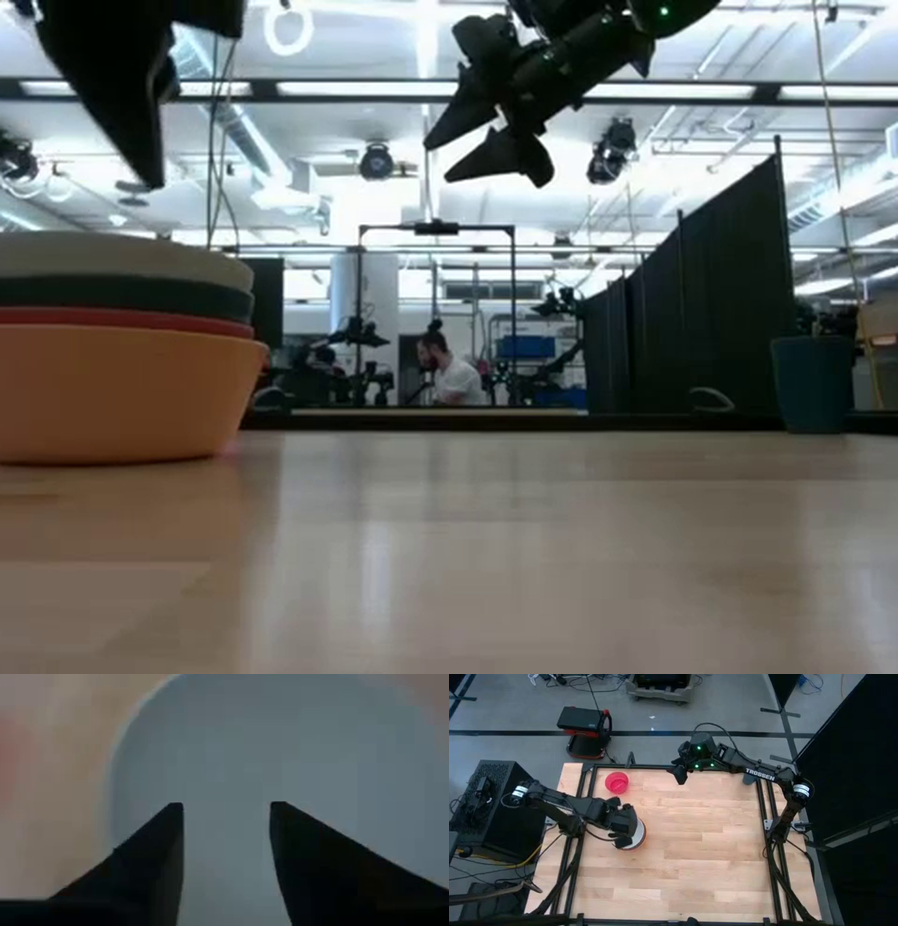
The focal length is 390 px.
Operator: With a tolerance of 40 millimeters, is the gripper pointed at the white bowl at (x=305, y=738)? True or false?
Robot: False
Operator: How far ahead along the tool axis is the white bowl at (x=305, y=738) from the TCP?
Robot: Roughly 136 millimeters
